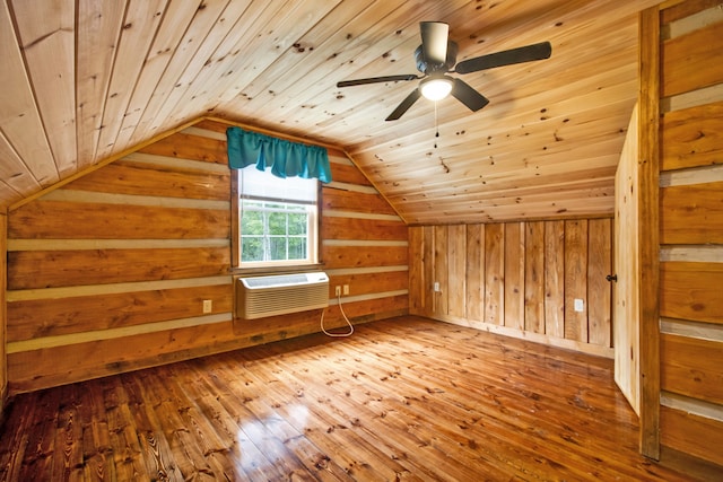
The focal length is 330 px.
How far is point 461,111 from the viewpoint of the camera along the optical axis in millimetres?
2715

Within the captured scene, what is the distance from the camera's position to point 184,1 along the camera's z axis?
36.3 inches

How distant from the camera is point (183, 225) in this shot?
2979 mm

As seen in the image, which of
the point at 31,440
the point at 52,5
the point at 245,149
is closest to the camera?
the point at 52,5

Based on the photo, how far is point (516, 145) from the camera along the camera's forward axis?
2854mm

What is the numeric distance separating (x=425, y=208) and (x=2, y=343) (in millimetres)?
4082

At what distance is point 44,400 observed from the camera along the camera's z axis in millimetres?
2234

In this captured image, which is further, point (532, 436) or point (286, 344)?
point (286, 344)

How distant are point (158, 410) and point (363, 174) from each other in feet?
10.7

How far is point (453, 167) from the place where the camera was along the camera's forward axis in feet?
11.3

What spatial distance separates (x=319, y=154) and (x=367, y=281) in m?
1.76

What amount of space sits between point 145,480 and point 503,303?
3.60 meters

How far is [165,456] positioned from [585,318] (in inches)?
143

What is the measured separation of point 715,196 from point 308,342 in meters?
3.28

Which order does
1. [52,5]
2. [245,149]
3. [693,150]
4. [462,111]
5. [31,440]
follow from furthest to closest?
[245,149], [462,111], [31,440], [693,150], [52,5]

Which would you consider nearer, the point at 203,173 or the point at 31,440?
the point at 31,440

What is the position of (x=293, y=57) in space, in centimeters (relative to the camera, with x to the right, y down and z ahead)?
(-42, -114, 202)

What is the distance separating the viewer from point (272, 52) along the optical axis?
1.88 meters

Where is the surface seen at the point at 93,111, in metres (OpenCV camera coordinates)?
(-1.14, -0.55, 1.39)

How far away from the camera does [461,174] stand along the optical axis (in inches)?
137

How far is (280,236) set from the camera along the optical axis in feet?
12.1

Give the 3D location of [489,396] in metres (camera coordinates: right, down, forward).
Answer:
(0.91, 1.10, 2.30)

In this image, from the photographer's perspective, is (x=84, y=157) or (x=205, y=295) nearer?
(x=84, y=157)
